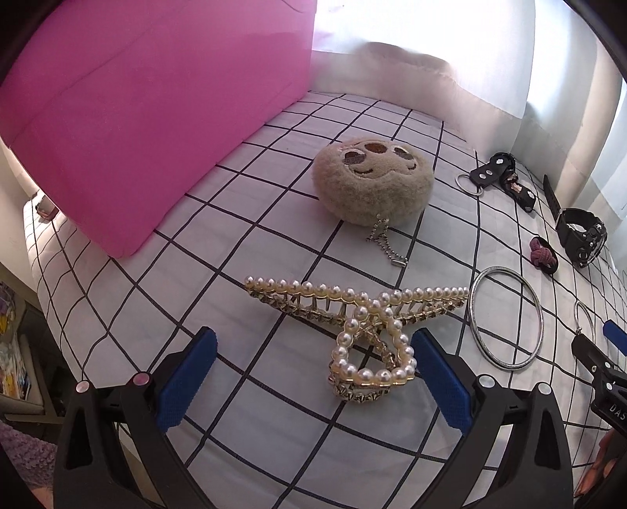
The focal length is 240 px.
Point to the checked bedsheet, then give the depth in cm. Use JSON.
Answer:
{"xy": [274, 411], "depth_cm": 9.5}

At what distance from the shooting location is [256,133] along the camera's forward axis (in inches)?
8.31

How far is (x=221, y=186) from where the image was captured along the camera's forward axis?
17.0 cm

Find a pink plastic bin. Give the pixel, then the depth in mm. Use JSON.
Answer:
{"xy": [137, 118], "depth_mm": 88}

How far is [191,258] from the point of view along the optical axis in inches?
5.39

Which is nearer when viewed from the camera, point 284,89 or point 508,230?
point 508,230

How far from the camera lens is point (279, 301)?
0.371 feet

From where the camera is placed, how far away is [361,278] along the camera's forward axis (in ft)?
0.430

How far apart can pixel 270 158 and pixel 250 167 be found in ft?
0.061

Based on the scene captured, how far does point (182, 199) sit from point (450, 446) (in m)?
0.240

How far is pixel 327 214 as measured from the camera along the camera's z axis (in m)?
0.155

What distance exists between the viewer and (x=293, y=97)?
0.779 feet

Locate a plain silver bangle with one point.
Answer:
(504, 268)

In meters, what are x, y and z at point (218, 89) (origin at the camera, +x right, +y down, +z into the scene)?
(-0.069, -0.125, 0.131)

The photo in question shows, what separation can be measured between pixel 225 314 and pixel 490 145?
295 millimetres

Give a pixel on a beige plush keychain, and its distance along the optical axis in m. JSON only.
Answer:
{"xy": [372, 184], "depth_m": 0.118}

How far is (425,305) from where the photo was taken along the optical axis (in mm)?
113

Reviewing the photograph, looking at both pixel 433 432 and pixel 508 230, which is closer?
pixel 433 432

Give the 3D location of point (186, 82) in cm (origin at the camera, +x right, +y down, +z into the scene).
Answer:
(-7.9, -11.2, 10.2)

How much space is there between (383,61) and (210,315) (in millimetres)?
351

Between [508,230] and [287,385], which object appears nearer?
[287,385]
